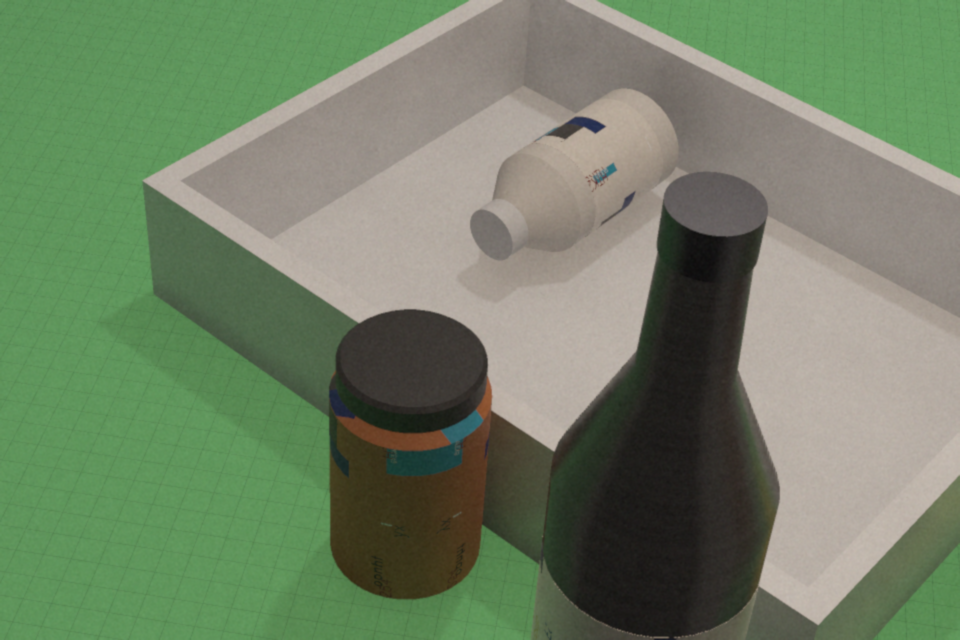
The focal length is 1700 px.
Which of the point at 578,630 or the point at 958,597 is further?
the point at 958,597

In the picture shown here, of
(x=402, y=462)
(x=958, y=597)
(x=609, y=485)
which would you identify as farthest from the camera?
(x=958, y=597)

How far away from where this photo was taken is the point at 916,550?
0.732 meters

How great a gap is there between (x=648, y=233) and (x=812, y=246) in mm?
92

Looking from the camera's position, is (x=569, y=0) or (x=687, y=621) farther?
(x=569, y=0)

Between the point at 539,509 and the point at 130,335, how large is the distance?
0.821ft

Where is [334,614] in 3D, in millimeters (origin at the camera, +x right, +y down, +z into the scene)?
(-64, 129, 746)

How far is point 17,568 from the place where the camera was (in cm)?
75.5

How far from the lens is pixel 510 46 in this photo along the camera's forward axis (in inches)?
40.27

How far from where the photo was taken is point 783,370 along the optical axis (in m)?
0.874

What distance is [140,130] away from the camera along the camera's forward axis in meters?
1.005

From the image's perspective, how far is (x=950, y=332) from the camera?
0.903 metres

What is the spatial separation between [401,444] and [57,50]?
0.496 metres

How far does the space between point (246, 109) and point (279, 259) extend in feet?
0.802

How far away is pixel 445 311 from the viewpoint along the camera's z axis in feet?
2.934

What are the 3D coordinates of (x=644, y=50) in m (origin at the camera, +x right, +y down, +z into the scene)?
(0.094, -0.154, 0.973)

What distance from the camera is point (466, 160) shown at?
0.995m

